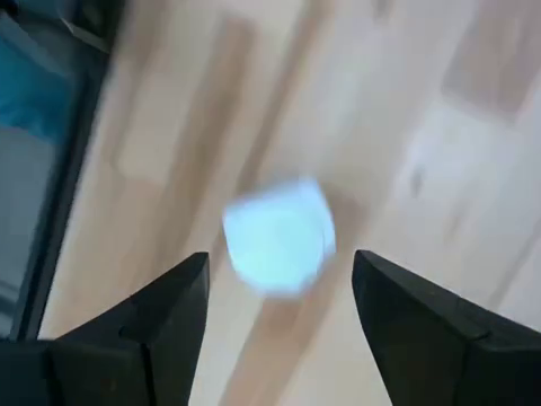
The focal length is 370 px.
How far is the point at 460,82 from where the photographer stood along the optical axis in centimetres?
20.7

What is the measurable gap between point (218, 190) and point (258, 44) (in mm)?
88

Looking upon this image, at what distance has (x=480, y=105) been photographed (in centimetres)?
20.9

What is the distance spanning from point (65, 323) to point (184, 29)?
214 mm

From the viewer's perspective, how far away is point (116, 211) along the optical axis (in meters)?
0.232

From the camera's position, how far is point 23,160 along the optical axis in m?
0.990

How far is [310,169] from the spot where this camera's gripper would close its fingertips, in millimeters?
120

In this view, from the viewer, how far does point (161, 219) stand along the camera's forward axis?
231 mm

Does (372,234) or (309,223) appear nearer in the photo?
(309,223)

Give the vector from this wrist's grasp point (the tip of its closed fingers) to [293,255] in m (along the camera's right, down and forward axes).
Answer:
(0.005, 0.001, 0.035)

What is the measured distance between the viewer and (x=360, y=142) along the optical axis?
216 mm

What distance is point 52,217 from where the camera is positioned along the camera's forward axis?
235 millimetres

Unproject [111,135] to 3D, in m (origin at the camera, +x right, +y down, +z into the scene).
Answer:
(-0.101, -0.042, 0.224)

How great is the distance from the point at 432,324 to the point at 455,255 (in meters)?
0.176

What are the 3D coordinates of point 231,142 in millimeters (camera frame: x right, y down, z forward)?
(-24, -37, 220)

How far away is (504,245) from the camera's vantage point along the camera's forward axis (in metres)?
0.222

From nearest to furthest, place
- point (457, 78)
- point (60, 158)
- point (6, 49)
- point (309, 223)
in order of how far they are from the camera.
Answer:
point (309, 223) → point (457, 78) → point (60, 158) → point (6, 49)

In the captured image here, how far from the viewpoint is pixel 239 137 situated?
22.0 centimetres

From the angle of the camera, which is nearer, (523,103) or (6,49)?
(523,103)

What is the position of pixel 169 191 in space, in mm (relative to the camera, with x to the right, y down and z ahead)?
(-64, -8, 228)

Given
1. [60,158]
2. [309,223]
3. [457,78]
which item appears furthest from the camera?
[60,158]

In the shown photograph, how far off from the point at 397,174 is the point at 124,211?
171 mm

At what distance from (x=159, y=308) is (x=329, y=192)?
0.167m

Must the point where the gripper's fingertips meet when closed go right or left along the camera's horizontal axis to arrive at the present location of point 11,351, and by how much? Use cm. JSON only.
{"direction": "left", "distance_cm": 2.9}

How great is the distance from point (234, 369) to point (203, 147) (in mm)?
152

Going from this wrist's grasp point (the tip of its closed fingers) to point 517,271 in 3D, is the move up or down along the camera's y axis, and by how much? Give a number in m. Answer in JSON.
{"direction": "down", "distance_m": 0.021}

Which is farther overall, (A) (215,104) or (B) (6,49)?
(B) (6,49)
